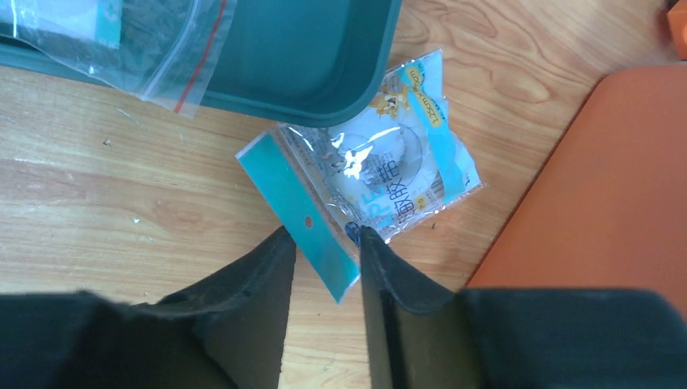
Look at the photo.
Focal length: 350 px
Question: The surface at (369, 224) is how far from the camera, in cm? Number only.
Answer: 14.7

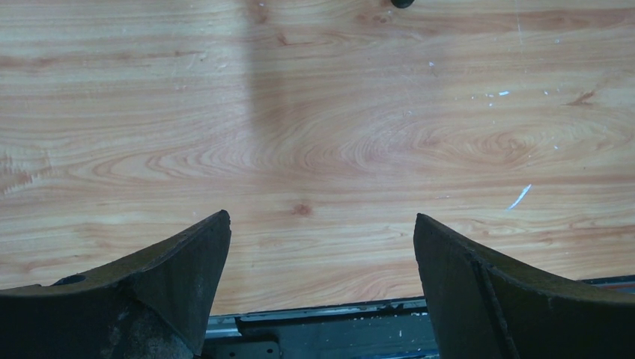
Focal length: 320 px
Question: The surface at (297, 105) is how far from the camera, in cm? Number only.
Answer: 25.6

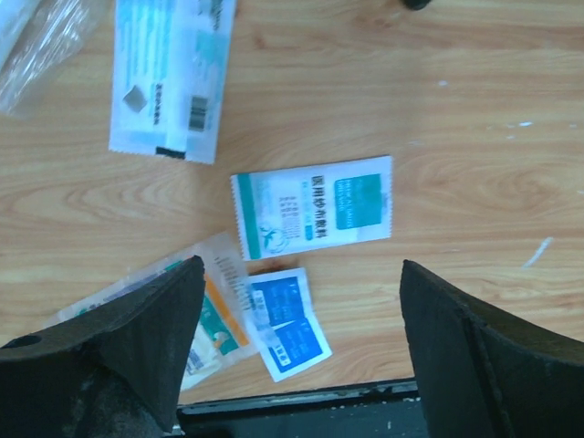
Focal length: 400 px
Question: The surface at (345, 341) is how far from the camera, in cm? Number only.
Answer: 30.6

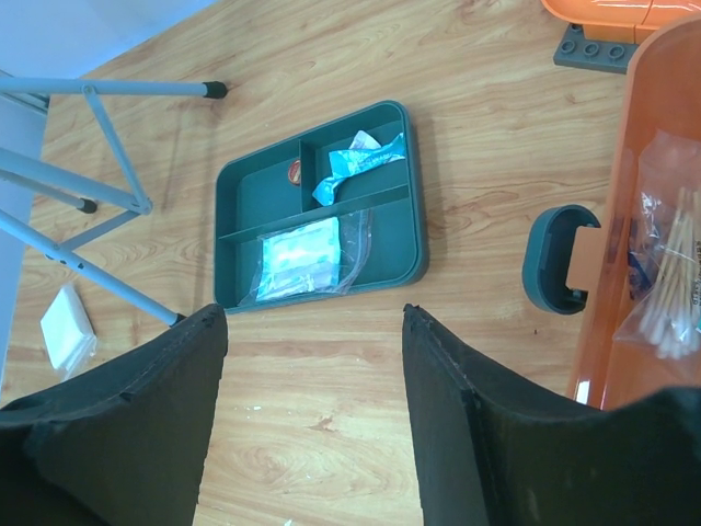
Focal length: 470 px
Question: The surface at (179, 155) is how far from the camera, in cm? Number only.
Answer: 56.6

